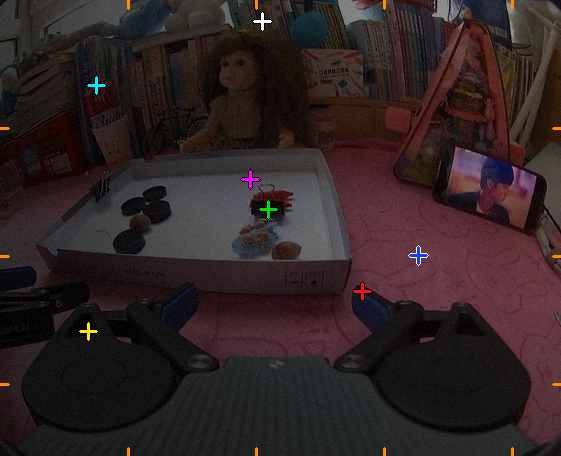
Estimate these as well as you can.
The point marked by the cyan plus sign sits 34.0 centimeters from the camera.
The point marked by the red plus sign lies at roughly 11.9 centimeters from the camera.
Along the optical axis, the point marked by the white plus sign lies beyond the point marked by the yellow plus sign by 34.8 centimeters.
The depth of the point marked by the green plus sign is 26.2 centimeters.
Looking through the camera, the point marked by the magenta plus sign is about 34.9 centimeters away.
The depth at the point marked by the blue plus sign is 21.5 centimeters.
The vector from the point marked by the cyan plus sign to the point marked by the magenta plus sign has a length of 35.0 centimeters.
